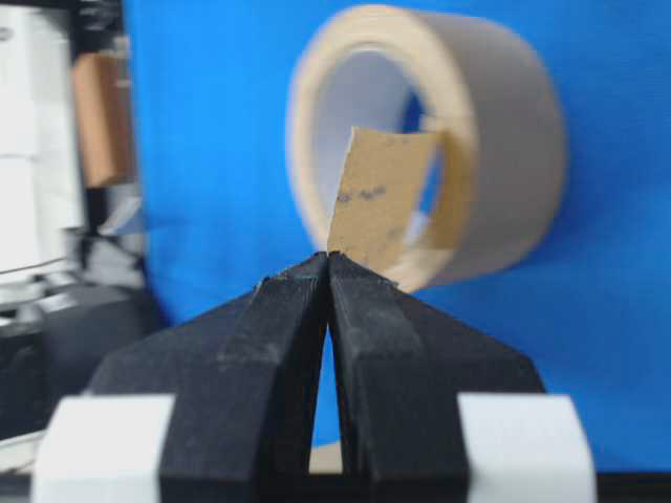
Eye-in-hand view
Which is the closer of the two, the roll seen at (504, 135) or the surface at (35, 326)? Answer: The roll seen at (504, 135) is in front.
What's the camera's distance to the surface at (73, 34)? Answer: Depth: 617 millimetres.
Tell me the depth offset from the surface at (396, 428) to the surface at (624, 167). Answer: I'd say 147 millimetres.
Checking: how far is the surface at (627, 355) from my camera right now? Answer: The surface at (627, 355) sits about 226 millimetres away.
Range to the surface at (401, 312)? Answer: I'd say 98 millimetres.
